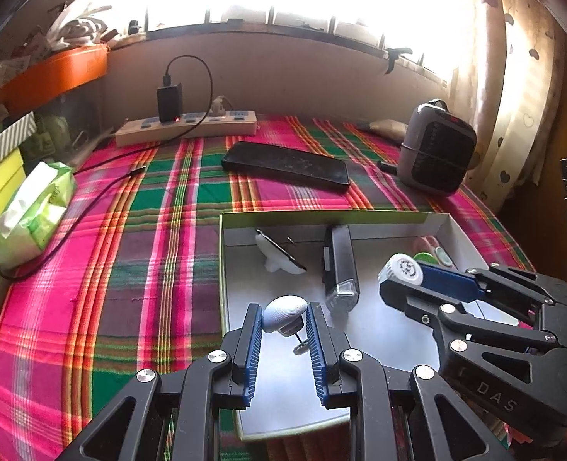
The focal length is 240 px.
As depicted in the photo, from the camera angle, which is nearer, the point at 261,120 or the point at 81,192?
the point at 81,192

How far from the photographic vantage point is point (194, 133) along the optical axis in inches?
13.96

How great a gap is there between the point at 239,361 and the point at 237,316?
0.253 feet

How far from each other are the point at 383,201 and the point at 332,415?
0.813 feet

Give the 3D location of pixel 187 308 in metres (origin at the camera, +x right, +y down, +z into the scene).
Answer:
(-0.066, 0.053, 0.148)

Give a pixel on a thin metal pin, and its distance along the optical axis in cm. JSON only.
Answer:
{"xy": [301, 347], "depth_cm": 11.8}

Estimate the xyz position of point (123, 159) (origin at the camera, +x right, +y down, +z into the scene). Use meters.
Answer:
(-0.246, -0.115, 0.296)

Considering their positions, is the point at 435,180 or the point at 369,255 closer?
the point at 369,255

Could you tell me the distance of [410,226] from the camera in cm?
22.0

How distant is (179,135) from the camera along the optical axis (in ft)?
1.110

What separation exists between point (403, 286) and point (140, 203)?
0.250 m

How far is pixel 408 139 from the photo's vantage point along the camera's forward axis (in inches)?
11.34

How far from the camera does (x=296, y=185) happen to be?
272 mm

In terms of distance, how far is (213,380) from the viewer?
0.065 meters

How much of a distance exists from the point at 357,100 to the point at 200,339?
1.952 ft

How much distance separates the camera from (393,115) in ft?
1.792

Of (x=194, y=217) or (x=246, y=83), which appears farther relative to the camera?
(x=246, y=83)

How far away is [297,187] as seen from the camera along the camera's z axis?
0.269m
